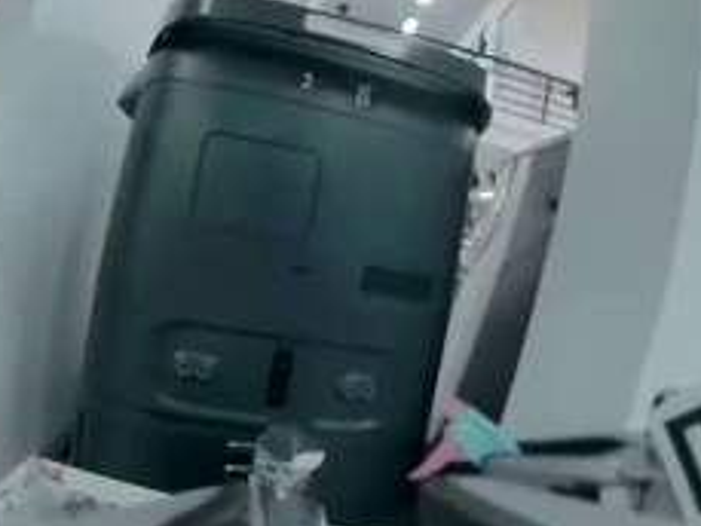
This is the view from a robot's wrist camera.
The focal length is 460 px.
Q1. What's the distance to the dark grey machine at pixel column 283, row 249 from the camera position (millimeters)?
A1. approximately 602 mm

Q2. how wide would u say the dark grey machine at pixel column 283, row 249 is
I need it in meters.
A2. approximately 0.508 m

